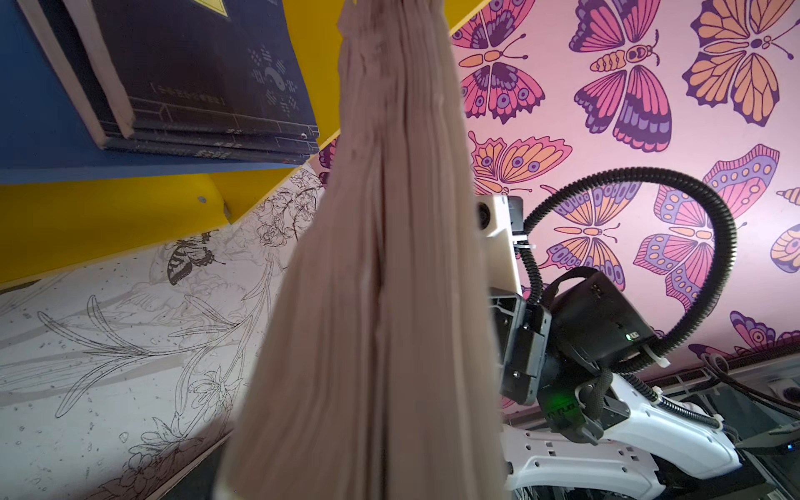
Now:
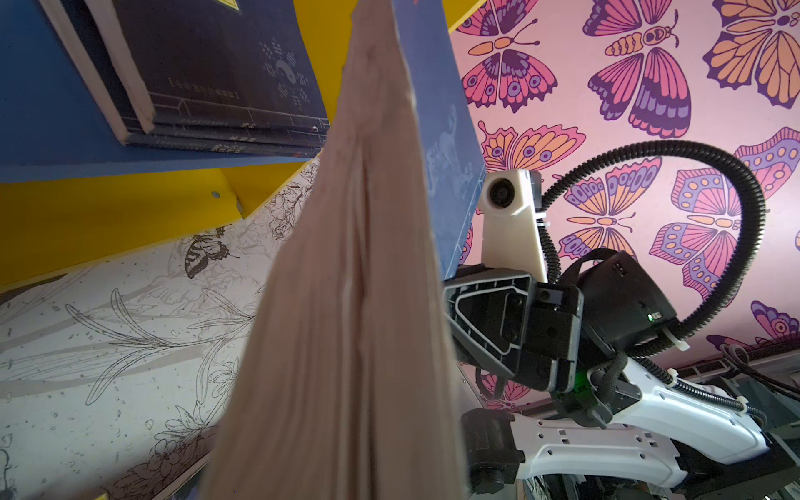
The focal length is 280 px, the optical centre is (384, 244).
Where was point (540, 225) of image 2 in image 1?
moved
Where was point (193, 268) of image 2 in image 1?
[176, 274]
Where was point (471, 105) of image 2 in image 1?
[463, 115]
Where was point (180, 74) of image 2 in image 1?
[163, 79]
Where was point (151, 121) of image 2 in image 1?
[131, 126]
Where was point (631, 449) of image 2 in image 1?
[614, 463]
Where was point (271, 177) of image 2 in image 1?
[260, 183]
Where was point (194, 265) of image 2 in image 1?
[177, 271]
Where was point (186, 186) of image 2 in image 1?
[171, 190]
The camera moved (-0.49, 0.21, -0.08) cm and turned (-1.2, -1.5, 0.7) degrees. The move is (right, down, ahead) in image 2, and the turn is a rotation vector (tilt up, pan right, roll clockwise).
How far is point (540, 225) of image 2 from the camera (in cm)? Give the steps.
In image 1: it moved, so can't triangulate
Depth by eye ≈ 22.0 cm
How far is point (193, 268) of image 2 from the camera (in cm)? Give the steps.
In image 1: (176, 274)
Lens distortion: small
With the camera's turn undone = (176, 274) rotated by (1.2, 1.5, -0.7) degrees = (188, 270)
Parallax in x = 188 − 193 = -5 px, too small to triangulate
Depth by eye ≈ 30.4 cm
